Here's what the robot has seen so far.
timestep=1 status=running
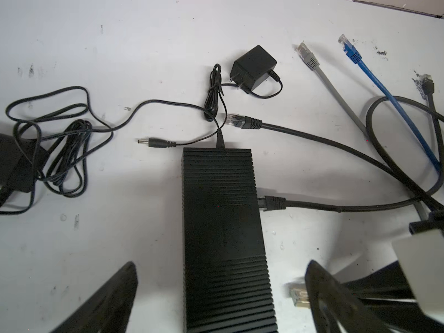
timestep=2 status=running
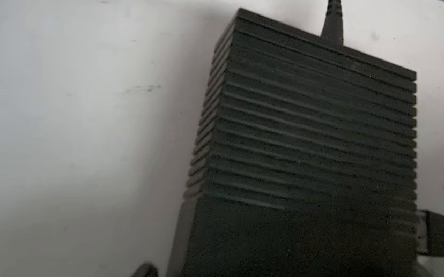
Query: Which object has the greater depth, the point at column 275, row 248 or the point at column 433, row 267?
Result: The point at column 433, row 267.
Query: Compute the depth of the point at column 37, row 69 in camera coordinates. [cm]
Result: 11.8 centimetres.
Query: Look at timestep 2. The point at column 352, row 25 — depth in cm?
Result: 15.2 centimetres.
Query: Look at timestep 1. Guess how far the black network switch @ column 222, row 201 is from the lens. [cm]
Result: 16.0 centimetres.
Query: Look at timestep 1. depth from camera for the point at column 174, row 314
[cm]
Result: 14.8 centimetres.
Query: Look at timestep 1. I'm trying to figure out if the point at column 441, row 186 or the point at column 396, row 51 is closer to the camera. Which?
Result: The point at column 441, row 186.
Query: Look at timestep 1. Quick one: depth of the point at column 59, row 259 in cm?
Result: 14.1 centimetres.
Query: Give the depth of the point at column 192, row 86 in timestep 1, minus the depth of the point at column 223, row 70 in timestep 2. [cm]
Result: 12.9 centimetres.
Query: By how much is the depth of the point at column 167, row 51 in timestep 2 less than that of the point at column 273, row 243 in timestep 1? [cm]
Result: 5.6 centimetres.
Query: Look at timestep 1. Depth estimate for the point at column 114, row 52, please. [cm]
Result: 21.5 centimetres.
